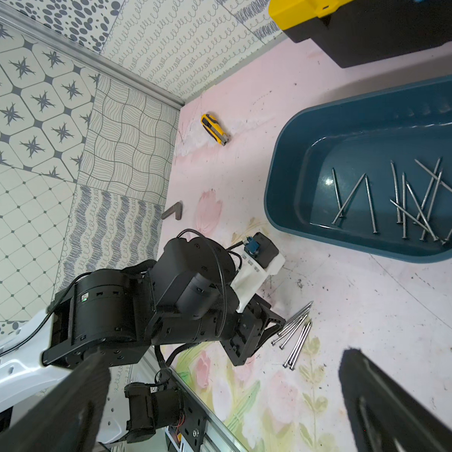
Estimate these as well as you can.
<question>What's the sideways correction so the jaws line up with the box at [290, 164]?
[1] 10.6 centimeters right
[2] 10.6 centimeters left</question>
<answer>1</answer>
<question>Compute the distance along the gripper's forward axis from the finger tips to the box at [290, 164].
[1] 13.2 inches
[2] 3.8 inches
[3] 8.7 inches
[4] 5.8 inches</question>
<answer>1</answer>
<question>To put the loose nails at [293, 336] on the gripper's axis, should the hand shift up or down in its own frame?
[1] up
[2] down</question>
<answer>2</answer>
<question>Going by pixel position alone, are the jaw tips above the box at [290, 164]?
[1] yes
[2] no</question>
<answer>2</answer>
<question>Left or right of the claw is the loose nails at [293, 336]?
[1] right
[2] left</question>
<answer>1</answer>
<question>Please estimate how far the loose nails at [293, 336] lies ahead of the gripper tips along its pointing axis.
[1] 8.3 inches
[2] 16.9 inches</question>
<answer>1</answer>
